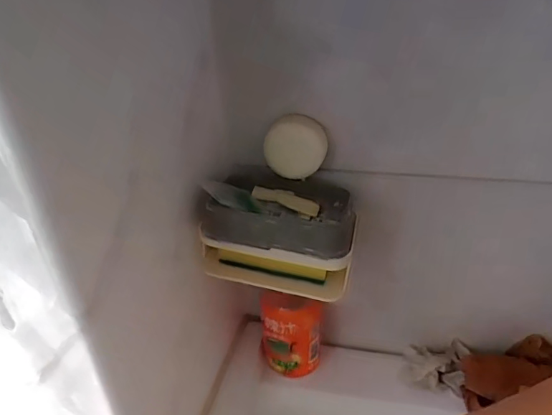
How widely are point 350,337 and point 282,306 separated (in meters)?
0.122

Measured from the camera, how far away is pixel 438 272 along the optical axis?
0.495m

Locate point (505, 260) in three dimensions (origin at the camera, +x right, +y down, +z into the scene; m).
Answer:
(0.226, 0.053, 0.468)

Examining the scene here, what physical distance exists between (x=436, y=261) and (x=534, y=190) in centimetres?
12.1

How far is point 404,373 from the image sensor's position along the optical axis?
1.641 feet

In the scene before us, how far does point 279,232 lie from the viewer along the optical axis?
0.378 m

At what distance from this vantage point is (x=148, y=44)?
38.5 cm

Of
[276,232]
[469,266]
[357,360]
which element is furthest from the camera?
[357,360]

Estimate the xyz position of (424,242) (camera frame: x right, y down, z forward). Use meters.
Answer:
(0.150, 0.035, 0.477)

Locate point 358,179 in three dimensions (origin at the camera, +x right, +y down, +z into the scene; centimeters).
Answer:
(7.6, -2.6, 44.1)

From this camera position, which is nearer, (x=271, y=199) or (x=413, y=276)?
(x=271, y=199)

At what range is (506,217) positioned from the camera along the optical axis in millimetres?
436

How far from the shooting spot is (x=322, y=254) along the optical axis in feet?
1.234

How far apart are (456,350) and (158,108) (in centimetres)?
39.3

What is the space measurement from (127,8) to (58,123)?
0.146 m

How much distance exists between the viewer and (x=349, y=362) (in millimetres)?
553

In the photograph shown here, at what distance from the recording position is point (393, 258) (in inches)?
19.52

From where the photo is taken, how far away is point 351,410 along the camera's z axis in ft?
1.641

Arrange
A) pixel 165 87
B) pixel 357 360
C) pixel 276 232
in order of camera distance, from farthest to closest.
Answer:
pixel 357 360 > pixel 165 87 > pixel 276 232

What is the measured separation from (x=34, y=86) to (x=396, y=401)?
0.458 metres

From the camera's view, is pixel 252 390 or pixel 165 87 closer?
pixel 165 87

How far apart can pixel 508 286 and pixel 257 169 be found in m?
0.281

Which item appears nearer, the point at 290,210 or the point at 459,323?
the point at 290,210
